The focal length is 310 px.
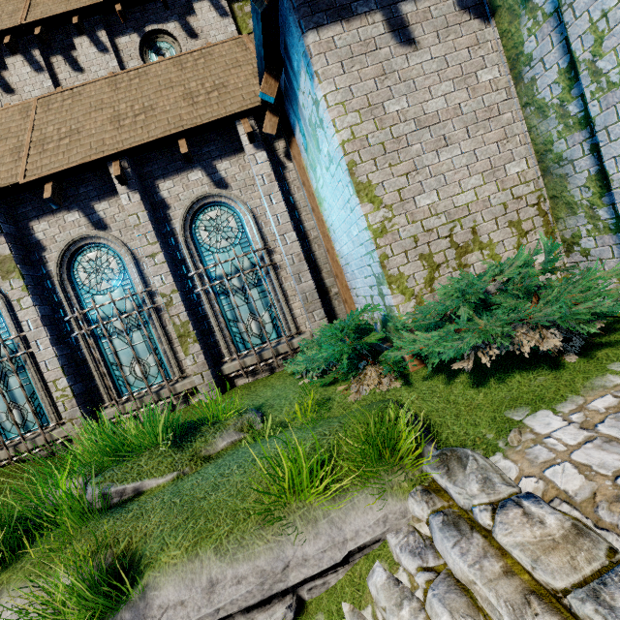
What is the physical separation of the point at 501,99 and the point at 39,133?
10.1 m

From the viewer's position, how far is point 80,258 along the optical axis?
7379 millimetres

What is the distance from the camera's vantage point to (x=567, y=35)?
12.6ft

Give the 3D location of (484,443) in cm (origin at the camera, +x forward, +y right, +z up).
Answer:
(319, 180, -137)

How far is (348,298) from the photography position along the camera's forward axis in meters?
7.65

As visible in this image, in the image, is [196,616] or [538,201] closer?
[196,616]

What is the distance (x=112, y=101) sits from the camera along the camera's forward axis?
7914mm

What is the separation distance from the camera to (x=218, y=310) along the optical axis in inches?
291

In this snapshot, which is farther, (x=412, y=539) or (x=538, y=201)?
(x=538, y=201)

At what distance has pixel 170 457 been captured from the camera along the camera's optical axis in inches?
177

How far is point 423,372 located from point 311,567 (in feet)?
9.63

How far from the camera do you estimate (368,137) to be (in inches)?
189

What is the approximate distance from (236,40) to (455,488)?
453 inches

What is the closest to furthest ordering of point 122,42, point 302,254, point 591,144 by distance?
point 591,144 < point 302,254 < point 122,42

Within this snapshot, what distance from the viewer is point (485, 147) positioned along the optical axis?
4.97m

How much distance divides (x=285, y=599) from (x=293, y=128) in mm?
8244

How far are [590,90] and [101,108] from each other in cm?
990

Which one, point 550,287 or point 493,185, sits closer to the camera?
point 550,287

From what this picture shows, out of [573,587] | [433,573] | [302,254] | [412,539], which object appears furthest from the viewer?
[302,254]

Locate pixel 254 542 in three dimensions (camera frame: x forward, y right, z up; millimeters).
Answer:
(2918, -524, -2184)

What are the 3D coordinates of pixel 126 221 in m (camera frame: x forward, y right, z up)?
(7.36, -4.36, 2.11)

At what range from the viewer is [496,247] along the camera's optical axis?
16.6ft

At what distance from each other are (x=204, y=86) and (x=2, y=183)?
16.6 ft
